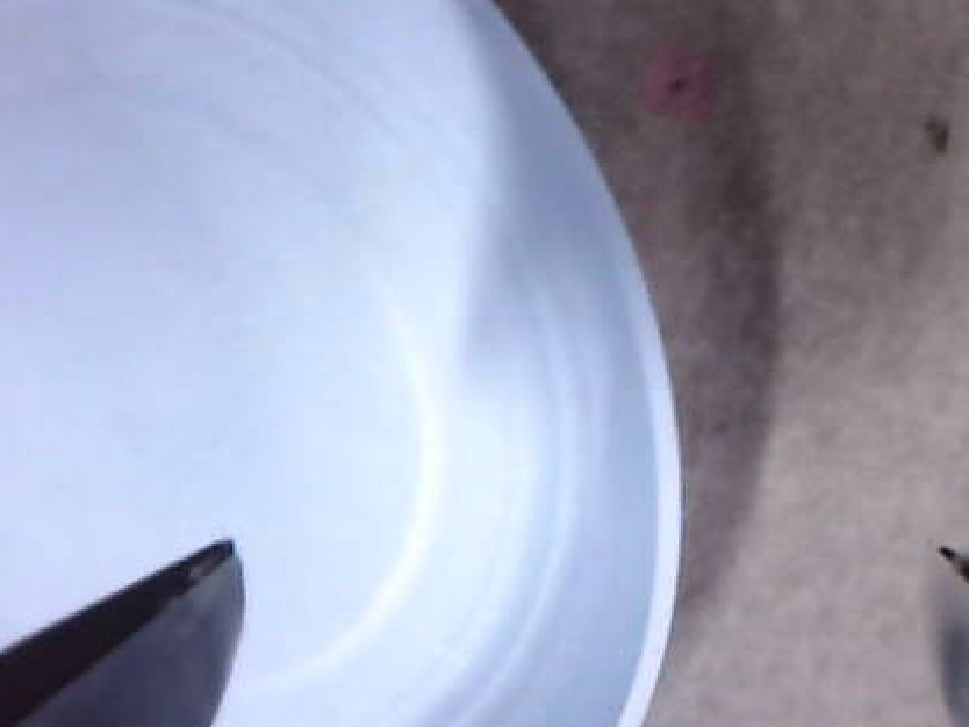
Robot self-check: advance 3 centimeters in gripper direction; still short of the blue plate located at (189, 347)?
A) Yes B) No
A
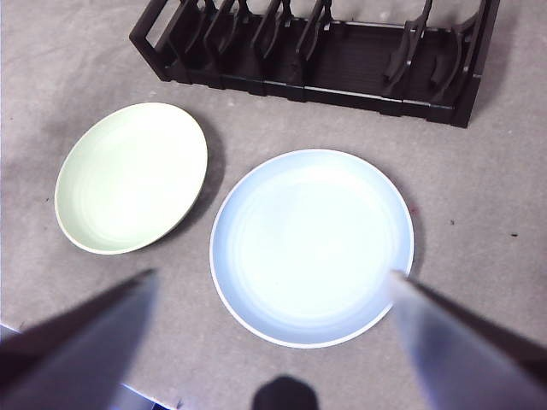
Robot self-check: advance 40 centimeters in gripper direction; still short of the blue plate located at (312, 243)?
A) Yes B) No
B
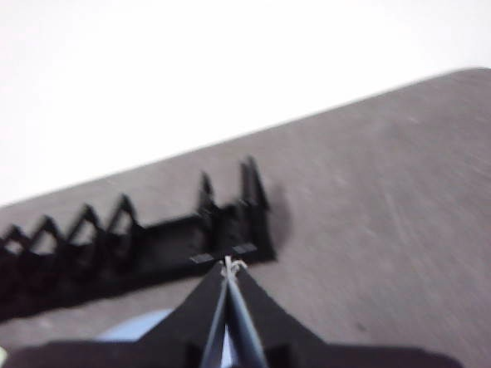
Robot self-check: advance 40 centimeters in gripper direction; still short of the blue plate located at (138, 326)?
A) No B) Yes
A
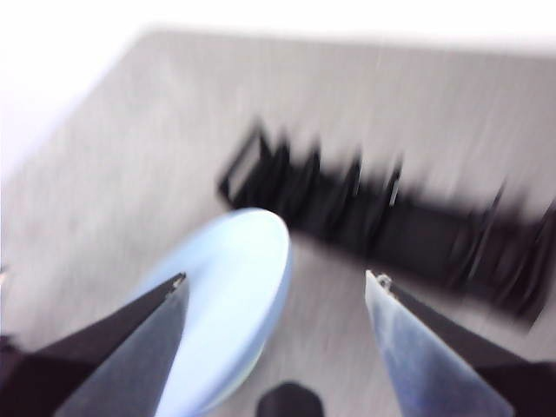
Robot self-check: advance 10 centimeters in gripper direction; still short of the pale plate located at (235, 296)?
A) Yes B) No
A
